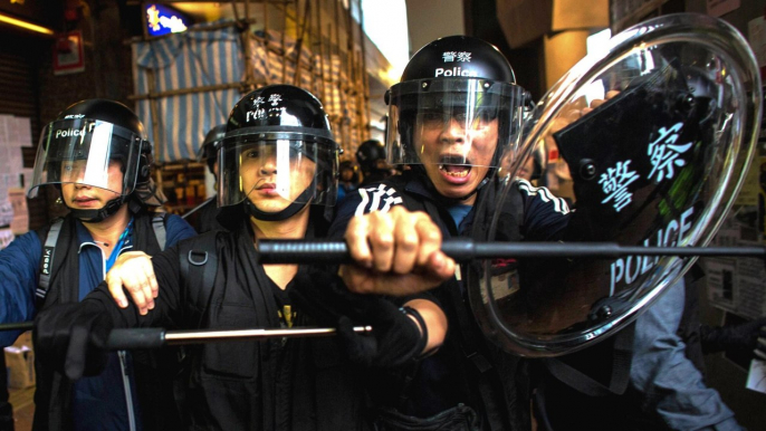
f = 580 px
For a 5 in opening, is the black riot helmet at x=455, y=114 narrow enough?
no
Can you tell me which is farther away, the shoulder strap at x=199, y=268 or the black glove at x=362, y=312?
the shoulder strap
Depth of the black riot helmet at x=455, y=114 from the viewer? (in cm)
123.7 cm
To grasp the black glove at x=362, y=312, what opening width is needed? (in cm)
9.1 cm
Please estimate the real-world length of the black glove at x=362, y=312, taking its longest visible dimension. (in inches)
8.1 in
